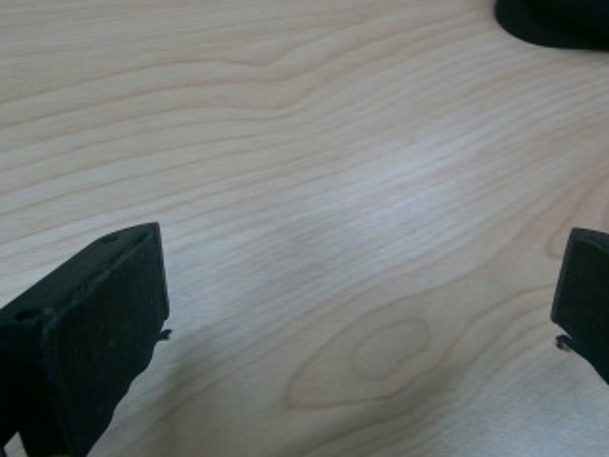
the spot at <227, 103> vs the spot at <413, 259> farther ... spot at <227, 103>
the spot at <558, 349> z-depth (centimetres) ... 11.7
the spot at <602, 229> z distance from camera (centimetres) ... 14.2
the spot at <314, 366> distance to camera (centimetres) ... 10.9
